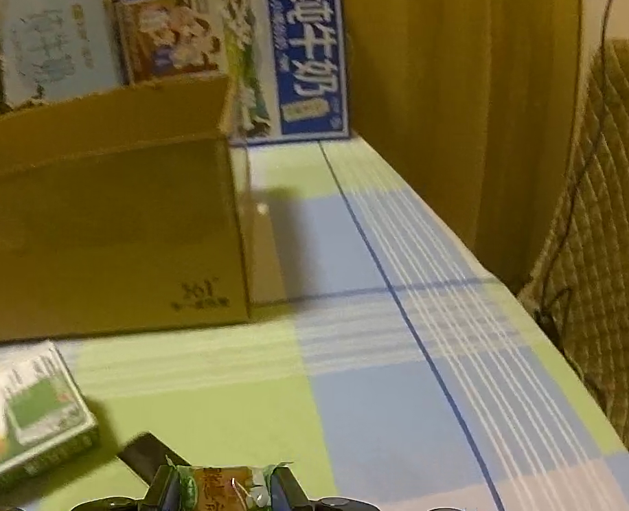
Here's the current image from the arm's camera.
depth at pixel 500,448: 0.24 m.
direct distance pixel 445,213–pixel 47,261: 0.73 m.
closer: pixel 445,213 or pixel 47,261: Pixel 47,261.
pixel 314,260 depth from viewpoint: 0.41 m.
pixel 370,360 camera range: 0.31 m.
